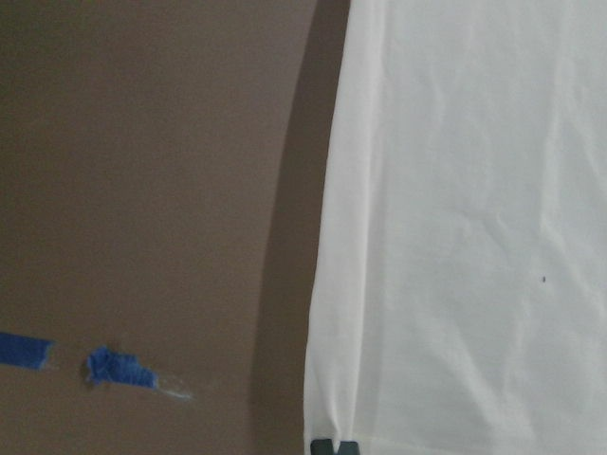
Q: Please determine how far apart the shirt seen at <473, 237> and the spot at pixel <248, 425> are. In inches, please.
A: 5.0 in
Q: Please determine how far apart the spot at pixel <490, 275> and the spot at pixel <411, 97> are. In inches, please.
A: 3.6 in
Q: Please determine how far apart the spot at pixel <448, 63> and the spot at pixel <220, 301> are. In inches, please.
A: 5.9 in
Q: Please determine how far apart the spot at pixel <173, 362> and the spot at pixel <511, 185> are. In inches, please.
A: 6.8 in
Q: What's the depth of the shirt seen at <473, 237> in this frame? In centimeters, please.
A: 20.5 cm
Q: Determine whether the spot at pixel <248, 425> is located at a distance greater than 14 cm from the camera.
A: yes
